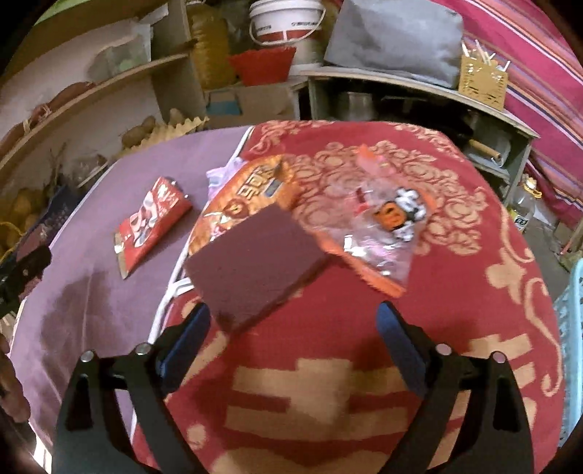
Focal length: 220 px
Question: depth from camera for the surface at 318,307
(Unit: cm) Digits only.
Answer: 13.5

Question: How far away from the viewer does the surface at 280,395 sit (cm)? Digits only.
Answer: 10.0

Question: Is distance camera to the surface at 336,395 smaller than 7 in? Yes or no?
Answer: Yes

